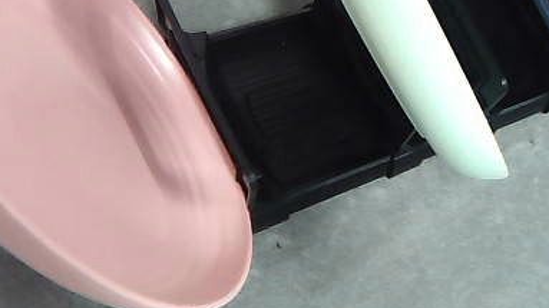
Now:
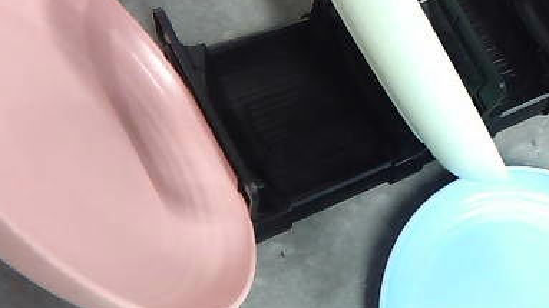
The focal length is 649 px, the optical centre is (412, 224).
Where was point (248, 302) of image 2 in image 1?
[244, 293]
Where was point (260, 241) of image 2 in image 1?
[256, 231]
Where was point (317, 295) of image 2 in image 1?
[312, 288]
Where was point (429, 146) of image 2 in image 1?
[429, 140]
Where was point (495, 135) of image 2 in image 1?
[495, 131]
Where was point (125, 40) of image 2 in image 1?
[125, 26]
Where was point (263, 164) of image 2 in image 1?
[261, 154]
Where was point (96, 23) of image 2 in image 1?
[97, 7]
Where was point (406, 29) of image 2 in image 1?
[411, 21]
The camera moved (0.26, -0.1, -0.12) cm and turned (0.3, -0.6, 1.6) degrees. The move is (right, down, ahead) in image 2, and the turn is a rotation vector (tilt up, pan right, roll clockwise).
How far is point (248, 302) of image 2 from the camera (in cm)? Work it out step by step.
Match in image 1: (244, 293)
Lens distortion: small
Corrected for the turn = (244, 293) rotated by (-0.3, 0.6, -1.6) degrees = (253, 301)
Parallax in x = 253 - 248 = 5 px, too small to triangulate
Estimated depth ≈ 37.0 cm
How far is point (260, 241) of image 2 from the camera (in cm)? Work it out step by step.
Match in image 1: (256, 231)
Lens distortion: small
Corrected for the turn = (256, 231) rotated by (-0.3, 0.6, -1.6) degrees = (263, 239)
Parallax in x = 263 - 260 = 3 px, too small to triangulate
Estimated depth ≈ 38.1 cm
